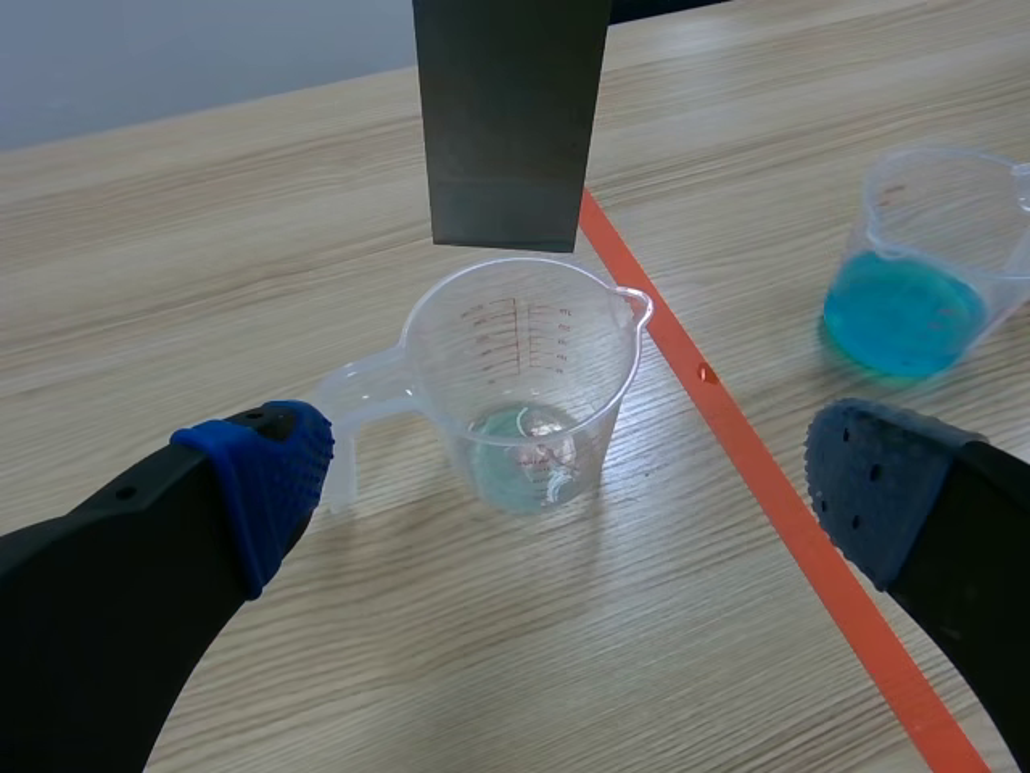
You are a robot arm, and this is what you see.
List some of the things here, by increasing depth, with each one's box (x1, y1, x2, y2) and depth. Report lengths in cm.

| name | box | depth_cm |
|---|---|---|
| clear plastic measuring cup | [824, 148, 1030, 377] | 27.9 |
| clear plastic measuring cup | [312, 258, 653, 512] | 31.9 |

